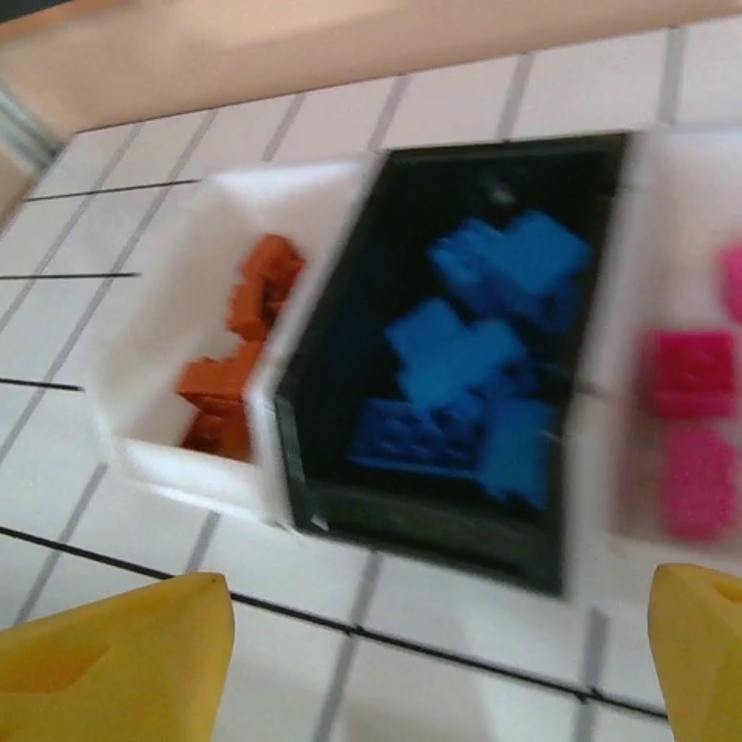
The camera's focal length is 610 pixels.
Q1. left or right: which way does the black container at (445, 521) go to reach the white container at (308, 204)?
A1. left

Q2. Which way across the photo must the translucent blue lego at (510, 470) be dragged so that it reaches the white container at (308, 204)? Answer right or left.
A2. left

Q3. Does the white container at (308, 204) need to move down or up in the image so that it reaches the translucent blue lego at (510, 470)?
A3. down

